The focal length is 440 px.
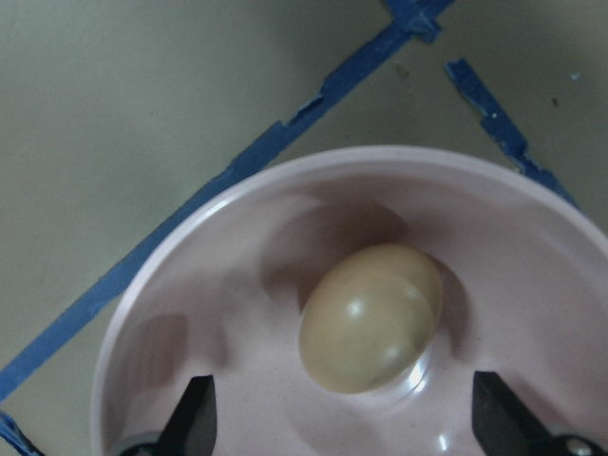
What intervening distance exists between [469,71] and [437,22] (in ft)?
0.07

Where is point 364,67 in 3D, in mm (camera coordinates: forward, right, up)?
(166, 21, 60)

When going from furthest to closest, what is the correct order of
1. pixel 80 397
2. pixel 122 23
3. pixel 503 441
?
1. pixel 80 397
2. pixel 122 23
3. pixel 503 441

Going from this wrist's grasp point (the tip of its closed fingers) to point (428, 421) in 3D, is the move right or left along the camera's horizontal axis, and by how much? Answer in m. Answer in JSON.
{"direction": "right", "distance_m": 0.035}

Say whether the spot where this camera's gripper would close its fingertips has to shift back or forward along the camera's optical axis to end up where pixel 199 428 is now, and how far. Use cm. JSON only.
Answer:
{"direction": "back", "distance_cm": 3.4}

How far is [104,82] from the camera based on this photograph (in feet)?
0.55

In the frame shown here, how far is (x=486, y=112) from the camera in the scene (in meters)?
0.17

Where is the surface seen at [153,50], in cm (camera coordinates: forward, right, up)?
(16.5, -5.8, 6.6)

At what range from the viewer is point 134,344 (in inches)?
4.82

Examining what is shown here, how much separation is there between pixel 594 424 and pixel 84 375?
18.6 centimetres

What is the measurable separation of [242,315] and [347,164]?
0.249 feet

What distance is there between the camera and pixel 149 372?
5.22 inches

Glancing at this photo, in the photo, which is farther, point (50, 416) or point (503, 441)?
point (50, 416)

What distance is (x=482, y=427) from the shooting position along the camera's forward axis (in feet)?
0.46

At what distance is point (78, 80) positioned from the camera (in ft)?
0.55

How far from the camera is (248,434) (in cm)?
16.4

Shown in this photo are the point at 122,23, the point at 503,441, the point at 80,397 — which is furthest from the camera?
the point at 80,397

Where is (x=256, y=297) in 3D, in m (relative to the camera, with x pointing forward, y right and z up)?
(0.163, -0.019, -0.026)

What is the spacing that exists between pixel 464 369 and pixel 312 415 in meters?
0.06

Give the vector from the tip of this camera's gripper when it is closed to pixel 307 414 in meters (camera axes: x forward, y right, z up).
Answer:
(0.014, -0.012, -0.016)

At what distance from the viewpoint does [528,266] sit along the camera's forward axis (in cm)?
13.4

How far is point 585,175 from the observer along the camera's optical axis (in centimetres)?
17.1

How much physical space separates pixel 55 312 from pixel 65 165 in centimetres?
6.0

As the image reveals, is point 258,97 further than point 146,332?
Yes

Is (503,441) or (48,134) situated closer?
(503,441)

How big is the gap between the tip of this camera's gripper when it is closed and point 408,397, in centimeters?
3.1

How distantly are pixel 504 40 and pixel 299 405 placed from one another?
0.526ft
